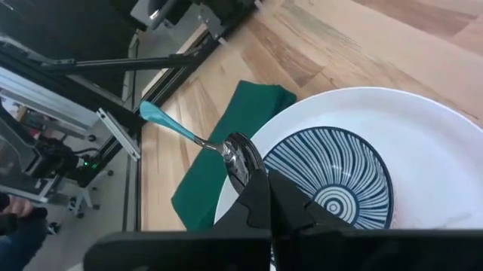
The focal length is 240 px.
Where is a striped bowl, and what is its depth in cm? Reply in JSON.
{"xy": [324, 157], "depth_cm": 22.4}
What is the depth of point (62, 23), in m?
3.470
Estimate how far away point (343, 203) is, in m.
0.222
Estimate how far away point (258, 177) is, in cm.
9.5
